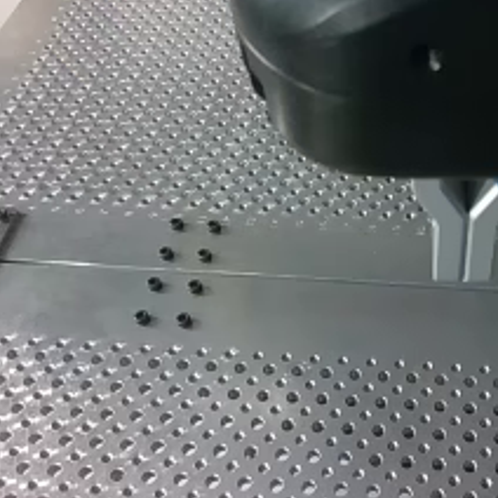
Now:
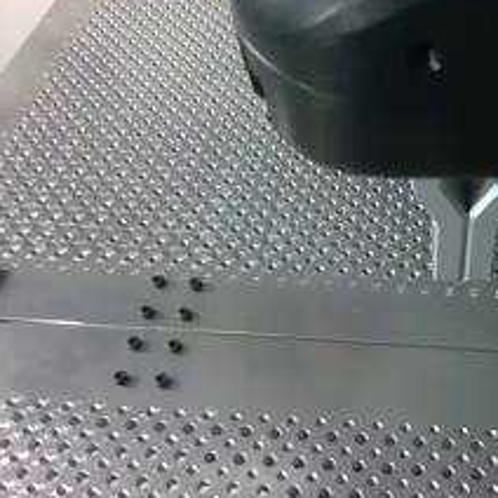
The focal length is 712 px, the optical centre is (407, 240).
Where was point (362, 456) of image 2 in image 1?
[385, 393]
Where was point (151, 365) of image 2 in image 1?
[172, 305]
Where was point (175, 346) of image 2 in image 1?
[195, 287]
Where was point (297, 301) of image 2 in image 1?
[316, 243]
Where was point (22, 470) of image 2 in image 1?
[46, 407]
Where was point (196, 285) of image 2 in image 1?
[214, 227]
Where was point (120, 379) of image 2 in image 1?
[141, 318]
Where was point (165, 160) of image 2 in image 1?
[179, 104]
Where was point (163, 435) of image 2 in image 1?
[186, 373]
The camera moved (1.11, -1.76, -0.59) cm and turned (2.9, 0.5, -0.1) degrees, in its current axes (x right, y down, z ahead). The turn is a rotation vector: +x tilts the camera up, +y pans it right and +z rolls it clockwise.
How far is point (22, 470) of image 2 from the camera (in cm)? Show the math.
Match in image 1: (46, 407)
Lens distortion: small
With the camera's turn undone = (46, 407) rotated by (-2.9, -0.5, 0.1) degrees = (33, 446)
Parallax in y = 446 - 470 = -24 px
Pixels from centre = 446 - 240 = 206 px
Depth = (focal length * move down - pixels from centre * move ahead) / parallax = (712 * (-1.76) - 206 * (-0.59)) / (-24) = (-1253.12 - (-121.54)) / (-24) = -1131.58 / (-24) = 47.1 cm
